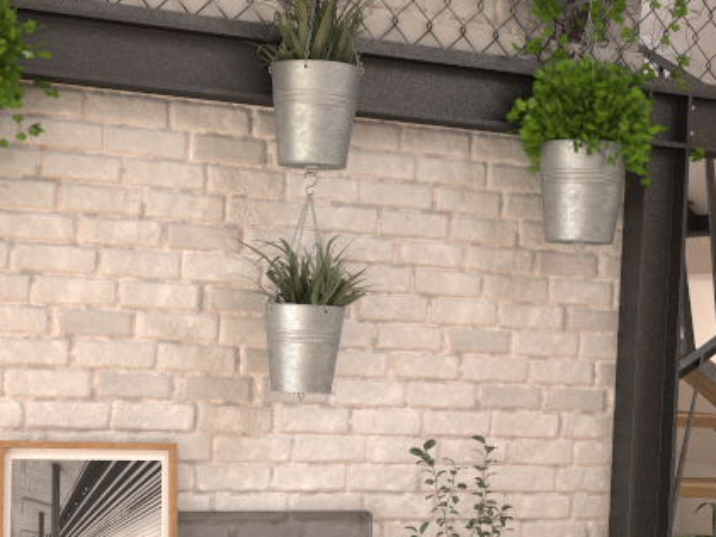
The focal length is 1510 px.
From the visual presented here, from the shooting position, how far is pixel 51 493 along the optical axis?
338 centimetres

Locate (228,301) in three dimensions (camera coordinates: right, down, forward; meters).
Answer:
(-0.31, 0.08, 3.61)

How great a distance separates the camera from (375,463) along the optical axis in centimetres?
375

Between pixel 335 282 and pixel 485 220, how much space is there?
0.60 meters

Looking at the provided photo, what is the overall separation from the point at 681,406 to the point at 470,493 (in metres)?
5.48

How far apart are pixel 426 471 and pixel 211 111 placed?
1.05 metres

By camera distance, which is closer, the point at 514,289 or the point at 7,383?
the point at 7,383

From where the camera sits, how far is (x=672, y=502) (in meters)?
3.98

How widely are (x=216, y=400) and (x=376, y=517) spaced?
0.52 metres

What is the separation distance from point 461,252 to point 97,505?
44.3 inches

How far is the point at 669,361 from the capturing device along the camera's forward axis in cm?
403

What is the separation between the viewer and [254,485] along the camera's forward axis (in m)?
3.63

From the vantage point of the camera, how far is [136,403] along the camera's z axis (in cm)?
352

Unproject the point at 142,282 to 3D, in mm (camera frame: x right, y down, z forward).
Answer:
(-504, 34, 3530)

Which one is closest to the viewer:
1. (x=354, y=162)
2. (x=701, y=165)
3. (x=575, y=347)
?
(x=354, y=162)

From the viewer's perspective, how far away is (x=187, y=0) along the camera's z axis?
141 inches

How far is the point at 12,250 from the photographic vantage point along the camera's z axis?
3416 millimetres

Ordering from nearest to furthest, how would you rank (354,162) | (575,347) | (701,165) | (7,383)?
(7,383) → (354,162) → (575,347) → (701,165)

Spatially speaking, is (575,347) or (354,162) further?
(575,347)

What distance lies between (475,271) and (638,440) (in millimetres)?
654

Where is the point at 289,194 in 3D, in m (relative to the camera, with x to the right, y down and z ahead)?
(-0.16, -0.18, 3.68)

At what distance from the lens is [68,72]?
338 centimetres

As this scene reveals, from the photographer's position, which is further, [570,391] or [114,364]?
[570,391]
